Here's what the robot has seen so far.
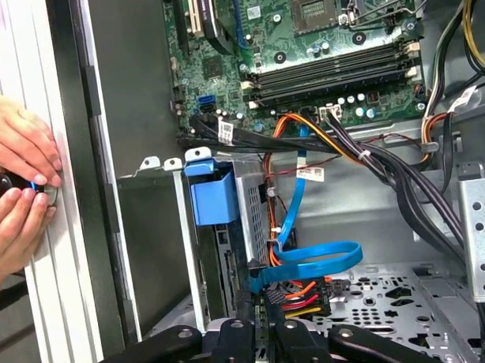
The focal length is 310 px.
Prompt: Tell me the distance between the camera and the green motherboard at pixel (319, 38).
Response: The depth is 0.306m.

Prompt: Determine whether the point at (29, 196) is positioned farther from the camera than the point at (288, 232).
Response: yep

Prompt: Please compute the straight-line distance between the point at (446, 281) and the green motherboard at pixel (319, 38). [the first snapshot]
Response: ~0.256m

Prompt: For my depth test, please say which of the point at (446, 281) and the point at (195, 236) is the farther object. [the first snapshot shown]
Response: The point at (446, 281), I'd say.

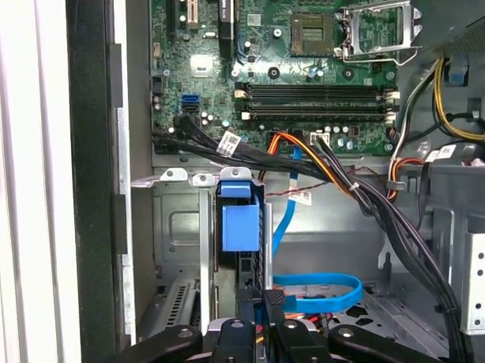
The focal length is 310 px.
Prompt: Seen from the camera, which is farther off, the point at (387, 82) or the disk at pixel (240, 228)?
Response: That would be the point at (387, 82).

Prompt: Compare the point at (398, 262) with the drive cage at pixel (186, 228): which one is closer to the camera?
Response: It looks like the point at (398, 262) is nearer.

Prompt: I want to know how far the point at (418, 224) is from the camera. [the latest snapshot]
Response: About 0.255m from the camera.

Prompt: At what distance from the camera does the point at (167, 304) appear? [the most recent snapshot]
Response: Roughly 0.278m from the viewpoint.

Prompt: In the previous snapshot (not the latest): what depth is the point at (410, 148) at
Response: Depth: 0.297m.

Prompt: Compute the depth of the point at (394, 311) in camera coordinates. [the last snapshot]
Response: Approximately 0.302m.

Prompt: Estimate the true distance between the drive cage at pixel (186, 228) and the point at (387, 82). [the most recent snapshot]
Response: Best guess: 0.257m.

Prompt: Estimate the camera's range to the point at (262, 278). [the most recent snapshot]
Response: I'd estimate 0.191m.

